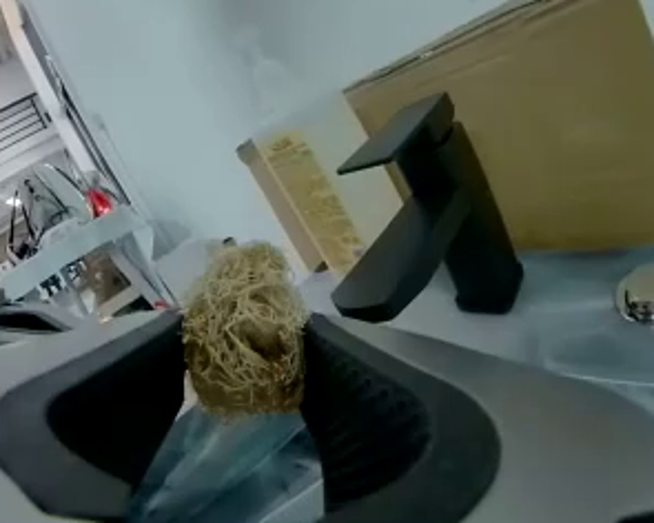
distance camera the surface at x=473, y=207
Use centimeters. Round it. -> Approx. 23 cm
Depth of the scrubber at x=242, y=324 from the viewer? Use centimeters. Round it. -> Approx. 10 cm
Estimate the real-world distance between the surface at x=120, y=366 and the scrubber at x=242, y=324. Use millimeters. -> Approx. 38 mm
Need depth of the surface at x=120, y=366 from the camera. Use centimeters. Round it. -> Approx. 7 cm
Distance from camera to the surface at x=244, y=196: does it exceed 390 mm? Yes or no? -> Yes
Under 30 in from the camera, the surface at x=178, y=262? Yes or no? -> No
